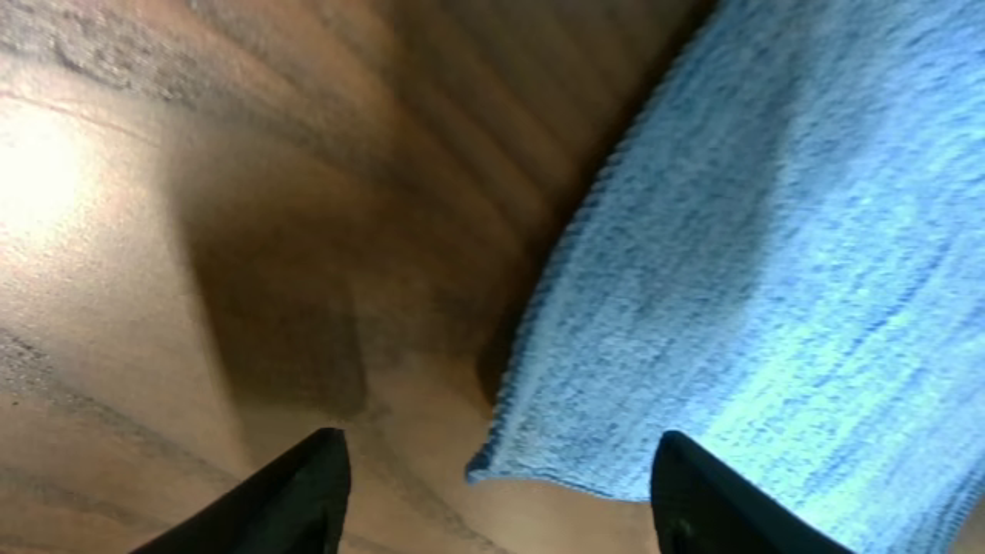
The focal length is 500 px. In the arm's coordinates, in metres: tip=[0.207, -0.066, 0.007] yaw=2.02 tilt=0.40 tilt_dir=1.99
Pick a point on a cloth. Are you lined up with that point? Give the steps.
Cloth: at (757, 308)
Spot straight below the gripper: (453, 384)
Gap right in the picture ≈ 0.085 m
Gap up in the picture ≈ 0.006 m
Picture right, in the arm's axes = (cos(yaw), sin(yaw)) = (cos(2.02), sin(2.02)) = (-0.434, 0.901)
Picture up, in the arm's axes = (-sin(yaw), cos(yaw)) = (-0.901, -0.434)
Move = gap right · picture right + gap up · picture up = 0.085 · (-0.434, 0.901) + 0.006 · (-0.901, -0.434) = (-0.042, 0.074) m
Target = tip + move = (0.207, -0.066) + (-0.042, 0.074) = (0.165, 0.008) m
Length of the move = √((-0.042)² + 0.074²) = 0.085 m
Lined up (within 0.02 m)? 0.085 ≥ 0.02, so no
